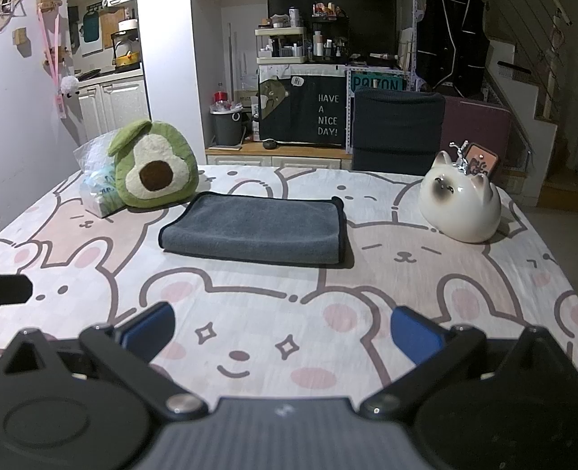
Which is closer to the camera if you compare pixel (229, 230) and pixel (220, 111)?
pixel (229, 230)
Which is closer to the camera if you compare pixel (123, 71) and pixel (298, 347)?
pixel (298, 347)
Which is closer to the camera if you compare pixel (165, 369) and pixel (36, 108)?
pixel (165, 369)
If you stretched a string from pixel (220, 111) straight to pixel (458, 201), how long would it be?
2102 millimetres
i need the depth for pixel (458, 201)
504 millimetres
